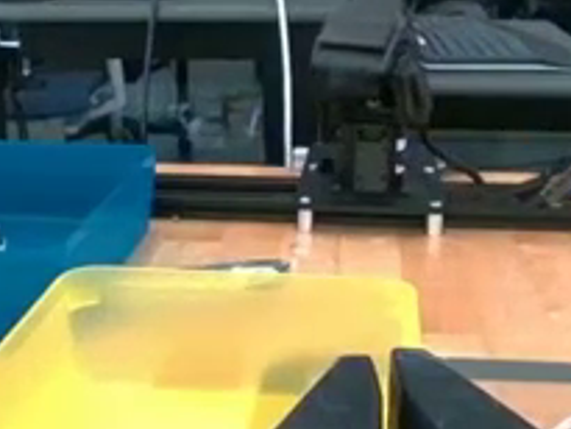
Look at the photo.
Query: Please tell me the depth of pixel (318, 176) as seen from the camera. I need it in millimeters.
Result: Close to 804 millimeters.
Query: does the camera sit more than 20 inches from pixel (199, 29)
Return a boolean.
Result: True
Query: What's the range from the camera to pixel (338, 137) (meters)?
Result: 0.765 meters from the camera.
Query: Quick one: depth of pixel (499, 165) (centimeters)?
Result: Depth: 87.8 centimeters.
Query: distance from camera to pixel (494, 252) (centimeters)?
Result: Looks like 71.3 centimeters.
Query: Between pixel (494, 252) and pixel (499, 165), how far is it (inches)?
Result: Approximately 7.4 inches.
